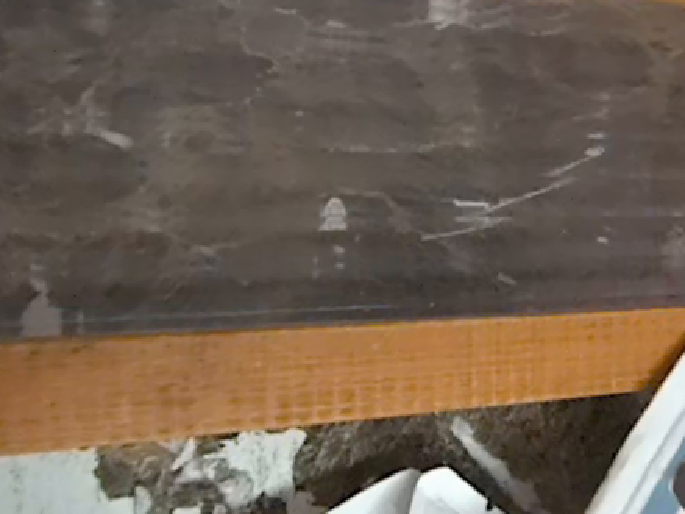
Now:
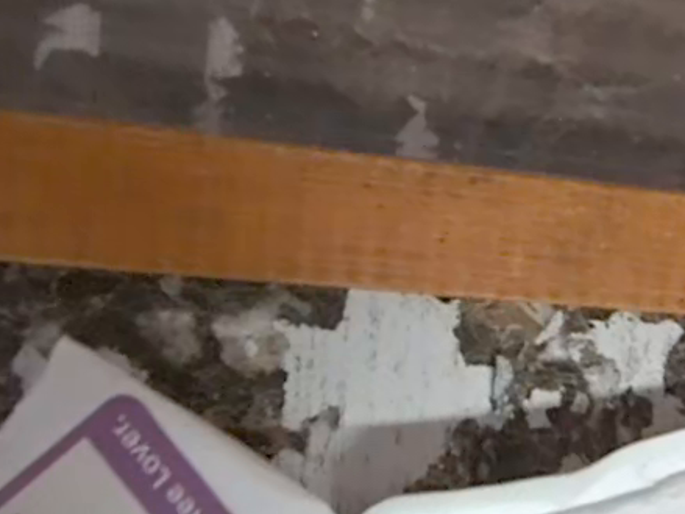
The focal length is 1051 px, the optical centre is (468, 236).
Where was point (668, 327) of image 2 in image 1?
[292, 434]
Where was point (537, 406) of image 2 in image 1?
out of view
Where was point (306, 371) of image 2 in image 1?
out of view
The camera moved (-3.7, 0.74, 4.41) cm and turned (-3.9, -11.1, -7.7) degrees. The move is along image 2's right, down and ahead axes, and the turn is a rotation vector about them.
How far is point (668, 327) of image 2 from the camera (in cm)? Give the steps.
In image 1: (292, 434)
Lens distortion: small, but non-square pixels can throw off triangulation
Depth by eye ≈ 20.8 cm
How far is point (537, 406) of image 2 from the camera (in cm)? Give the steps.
In image 1: out of view, so can't triangulate
Depth by eye ≈ 19.9 cm
